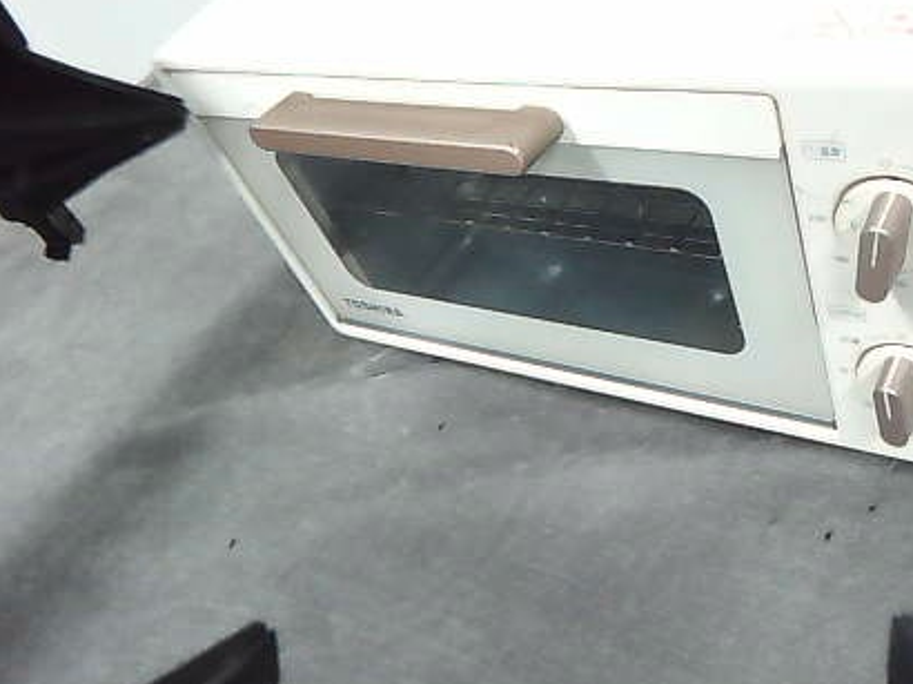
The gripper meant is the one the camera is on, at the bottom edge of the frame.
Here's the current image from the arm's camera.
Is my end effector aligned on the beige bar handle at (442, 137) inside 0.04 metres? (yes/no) no
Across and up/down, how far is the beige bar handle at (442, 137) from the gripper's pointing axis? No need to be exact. Move the gripper 5 centimetres to the left and 3 centimetres up.
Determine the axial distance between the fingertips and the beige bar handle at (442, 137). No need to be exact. Still 26 centimetres.
